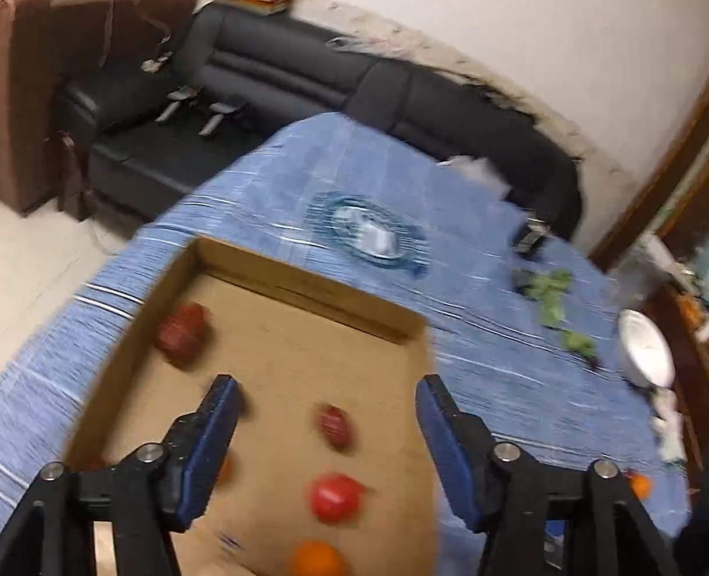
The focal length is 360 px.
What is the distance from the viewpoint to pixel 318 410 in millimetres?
235

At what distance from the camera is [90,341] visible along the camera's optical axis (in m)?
0.19

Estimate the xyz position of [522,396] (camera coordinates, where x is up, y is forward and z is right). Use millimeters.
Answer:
(-112, 332, 177)

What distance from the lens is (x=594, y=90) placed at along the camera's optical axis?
113.9 centimetres

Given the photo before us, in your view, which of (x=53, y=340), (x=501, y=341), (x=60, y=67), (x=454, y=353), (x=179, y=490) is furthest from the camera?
(x=60, y=67)

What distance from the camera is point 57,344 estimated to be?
175 mm

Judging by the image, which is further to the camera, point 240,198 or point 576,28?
point 576,28

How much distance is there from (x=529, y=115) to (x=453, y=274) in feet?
4.17

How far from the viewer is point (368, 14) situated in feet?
3.86

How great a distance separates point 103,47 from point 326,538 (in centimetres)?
154.4

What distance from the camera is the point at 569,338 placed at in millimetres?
426

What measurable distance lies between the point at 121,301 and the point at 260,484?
15.9 cm

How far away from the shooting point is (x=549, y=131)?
4.294 ft

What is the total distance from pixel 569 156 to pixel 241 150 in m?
1.29

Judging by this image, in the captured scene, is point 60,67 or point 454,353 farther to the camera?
point 60,67

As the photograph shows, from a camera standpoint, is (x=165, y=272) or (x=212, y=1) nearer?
(x=165, y=272)

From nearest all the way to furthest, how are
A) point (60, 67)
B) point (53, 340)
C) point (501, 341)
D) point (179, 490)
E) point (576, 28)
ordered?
point (179, 490)
point (53, 340)
point (501, 341)
point (60, 67)
point (576, 28)

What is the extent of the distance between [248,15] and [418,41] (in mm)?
707

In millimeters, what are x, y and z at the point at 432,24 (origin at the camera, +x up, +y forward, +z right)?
(1080, 1157, 343)

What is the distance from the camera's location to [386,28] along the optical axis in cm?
120.3

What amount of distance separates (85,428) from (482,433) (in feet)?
0.61

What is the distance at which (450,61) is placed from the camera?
124.1cm

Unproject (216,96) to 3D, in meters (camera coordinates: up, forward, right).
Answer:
(0.729, 1.137, -0.510)
